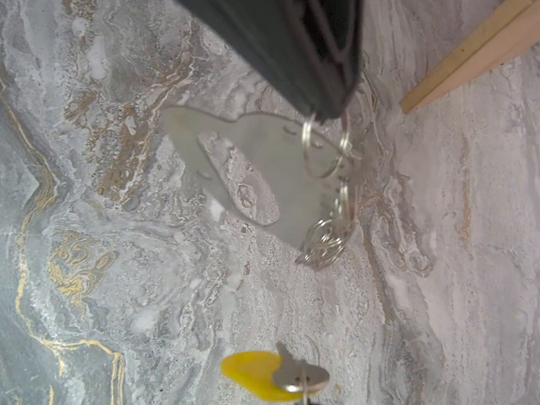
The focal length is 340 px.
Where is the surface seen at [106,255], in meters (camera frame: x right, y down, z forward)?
(-0.132, 0.043, 0.291)

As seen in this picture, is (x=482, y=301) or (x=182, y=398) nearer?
(x=182, y=398)

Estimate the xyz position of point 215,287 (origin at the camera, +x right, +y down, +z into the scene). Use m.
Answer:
(-0.046, 0.071, 0.299)

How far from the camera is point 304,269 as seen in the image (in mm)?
314

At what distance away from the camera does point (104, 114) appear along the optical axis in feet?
1.034

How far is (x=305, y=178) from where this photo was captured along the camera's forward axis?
13.13 inches

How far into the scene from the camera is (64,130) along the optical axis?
30.7cm

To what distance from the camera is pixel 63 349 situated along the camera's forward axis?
27.2cm

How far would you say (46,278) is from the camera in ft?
0.924

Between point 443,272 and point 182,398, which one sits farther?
point 443,272

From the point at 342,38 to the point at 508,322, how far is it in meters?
0.388

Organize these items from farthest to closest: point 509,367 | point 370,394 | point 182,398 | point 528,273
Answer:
point 528,273 > point 509,367 > point 370,394 > point 182,398

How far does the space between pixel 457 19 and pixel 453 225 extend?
237 mm

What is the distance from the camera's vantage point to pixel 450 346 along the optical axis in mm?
321

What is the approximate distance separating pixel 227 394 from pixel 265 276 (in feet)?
0.324

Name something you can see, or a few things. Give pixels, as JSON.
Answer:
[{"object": "yellow tag", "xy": [249, 373]}, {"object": "keys", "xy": [299, 375]}]

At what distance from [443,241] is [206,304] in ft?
0.815

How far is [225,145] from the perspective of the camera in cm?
32.8
